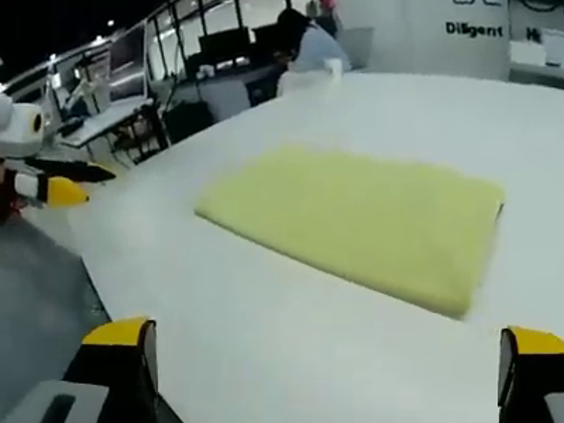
Does pixel x=416, y=79 fall at a range of less than 20 in from the camera?
=> No
Tell me the distance between the camera and pixel x=497, y=264.
=> ~8.6 in
So how far is pixel x=497, y=264 from pixel x=222, y=138?
=> ~24.9 in
How far away from the viewer does pixel x=550, y=319 sit?
=> ~6.0 in
I'd like the distance from the camera to pixel x=464, y=17.
=> ~70.4 in
Is pixel x=81, y=306 nearer to the point the photo was taken from than pixel x=222, y=138?
=> Yes
For this image, is pixel x=470, y=185 less than 20 in away from the camera?
=> Yes
What's the straight distance from pixel x=550, y=319 over to pixel x=464, y=17?
=> ~106.9 in
